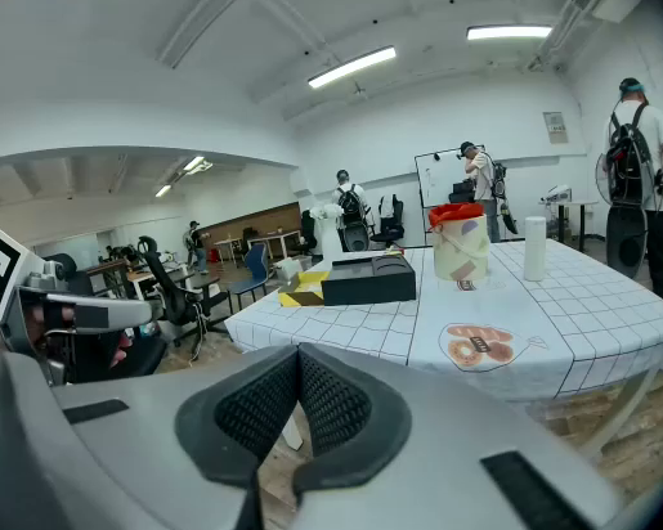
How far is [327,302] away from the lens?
1.862ft

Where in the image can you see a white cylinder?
(533, 247)

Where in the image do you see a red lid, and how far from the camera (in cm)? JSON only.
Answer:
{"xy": [456, 212], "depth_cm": 51.8}

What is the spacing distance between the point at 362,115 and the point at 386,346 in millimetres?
4261

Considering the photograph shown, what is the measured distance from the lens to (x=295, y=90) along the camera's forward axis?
269.6 centimetres

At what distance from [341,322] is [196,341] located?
5.900 ft

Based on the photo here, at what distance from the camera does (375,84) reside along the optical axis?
2732mm

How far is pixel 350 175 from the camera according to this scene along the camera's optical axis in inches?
146.76

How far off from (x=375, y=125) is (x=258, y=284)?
11.713ft

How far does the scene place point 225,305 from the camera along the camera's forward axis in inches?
92.30

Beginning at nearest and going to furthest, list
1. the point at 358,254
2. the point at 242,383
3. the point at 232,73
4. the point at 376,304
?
the point at 242,383 → the point at 376,304 → the point at 358,254 → the point at 232,73

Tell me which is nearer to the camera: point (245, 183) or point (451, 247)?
point (451, 247)

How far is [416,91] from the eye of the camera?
2.727 metres

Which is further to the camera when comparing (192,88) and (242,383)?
(192,88)

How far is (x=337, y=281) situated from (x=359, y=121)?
4.025 m

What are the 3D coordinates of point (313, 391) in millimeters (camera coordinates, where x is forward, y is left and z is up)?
(93, 8, -66)

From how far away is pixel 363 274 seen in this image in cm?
59.9

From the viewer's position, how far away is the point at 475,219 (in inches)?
20.08

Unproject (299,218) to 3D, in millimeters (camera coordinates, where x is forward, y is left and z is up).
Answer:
(4462, 751, 1113)
